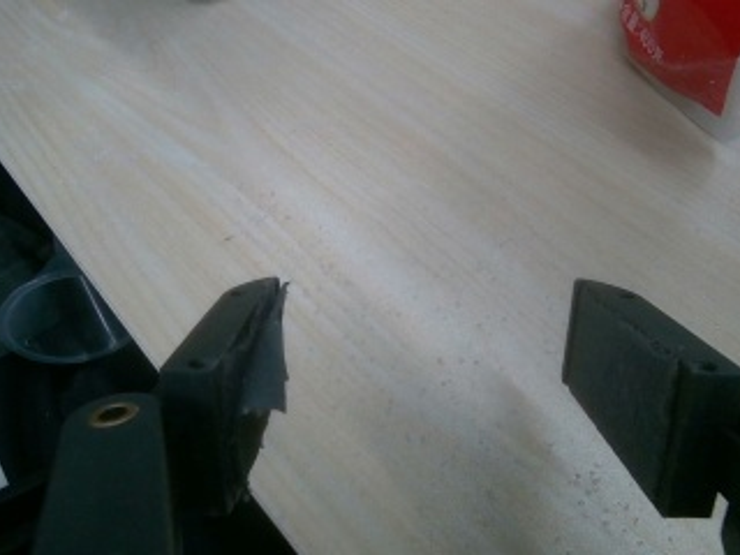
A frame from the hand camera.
Which is at a greater distance from the camera, the spot at (255, 308) or the spot at (711, 311)? Format: JSON Answer: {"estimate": "spot at (711, 311)"}
Estimate the camera's range to the spot at (130, 65). Give it in cm. Format: JSON Answer: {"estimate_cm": 20.1}
Next: the spot at (77, 123) or the spot at (380, 475), which is closer to the camera? Format: JSON Answer: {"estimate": "spot at (380, 475)"}
Tell me how far into the scene the spot at (327, 422) sits, measured from the camera. Give it in cm. Format: JSON Answer: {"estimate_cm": 13.2}
What's the depth of the spot at (366, 107) in this frame? Give it in cm. Format: JSON Answer: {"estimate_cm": 18.1}
If you stretched a string from the spot at (380, 475) straight to the spot at (327, 422), how long would it be? Give it in cm. Format: JSON Answer: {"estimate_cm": 1.9}
